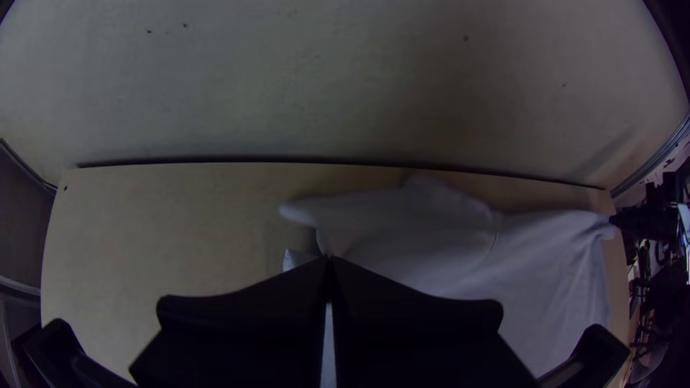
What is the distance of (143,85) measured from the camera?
5.69 inches

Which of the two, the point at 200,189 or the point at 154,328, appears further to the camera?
the point at 200,189

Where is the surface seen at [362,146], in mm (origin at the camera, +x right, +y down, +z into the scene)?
(33, -51, 245)

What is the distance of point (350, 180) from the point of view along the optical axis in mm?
237

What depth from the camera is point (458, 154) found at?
0.847 ft

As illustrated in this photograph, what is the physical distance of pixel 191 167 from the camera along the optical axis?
21.8cm

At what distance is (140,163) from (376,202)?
0.27m

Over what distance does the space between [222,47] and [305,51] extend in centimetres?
5.7

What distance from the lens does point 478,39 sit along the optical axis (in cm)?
12.9

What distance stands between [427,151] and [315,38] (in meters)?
0.17

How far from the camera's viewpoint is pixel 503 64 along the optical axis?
0.472 ft

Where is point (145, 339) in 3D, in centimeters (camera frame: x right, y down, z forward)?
(-15.7, 12.2, 14.2)

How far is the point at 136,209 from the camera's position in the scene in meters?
0.19

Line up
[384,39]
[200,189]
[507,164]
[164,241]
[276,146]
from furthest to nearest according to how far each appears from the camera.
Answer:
[507,164]
[276,146]
[200,189]
[164,241]
[384,39]

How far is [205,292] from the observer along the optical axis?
6.79 inches

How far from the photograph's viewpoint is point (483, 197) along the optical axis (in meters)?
0.26

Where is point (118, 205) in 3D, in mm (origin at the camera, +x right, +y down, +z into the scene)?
(-217, 8, 187)

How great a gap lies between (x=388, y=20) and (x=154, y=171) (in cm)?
24.7

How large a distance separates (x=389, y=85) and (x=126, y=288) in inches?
11.25

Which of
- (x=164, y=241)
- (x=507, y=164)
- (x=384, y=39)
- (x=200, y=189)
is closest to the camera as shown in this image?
(x=384, y=39)

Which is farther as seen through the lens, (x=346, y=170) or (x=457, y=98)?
(x=346, y=170)

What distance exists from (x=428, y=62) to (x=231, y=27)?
139 millimetres

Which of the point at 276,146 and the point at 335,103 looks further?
the point at 276,146
